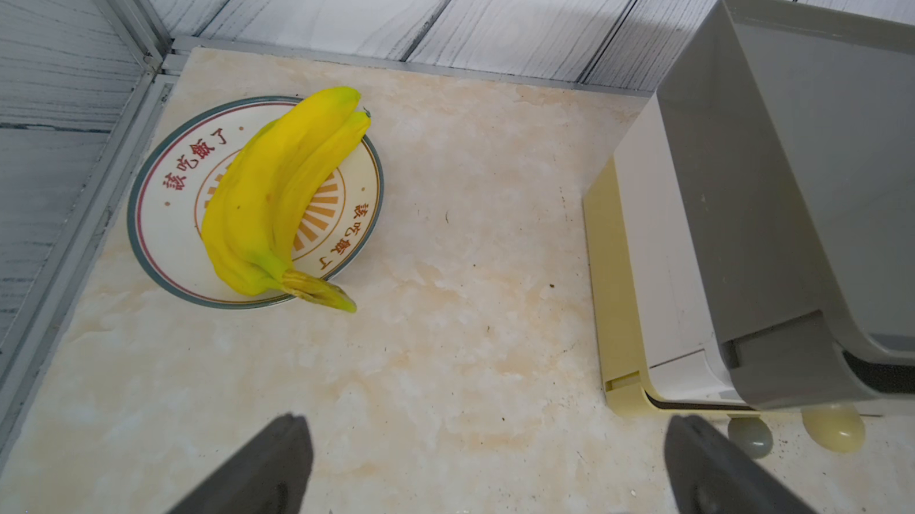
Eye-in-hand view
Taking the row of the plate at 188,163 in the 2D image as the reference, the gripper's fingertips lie below it.
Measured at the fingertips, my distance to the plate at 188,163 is 0.37 m.
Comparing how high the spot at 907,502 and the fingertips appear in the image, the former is lower.
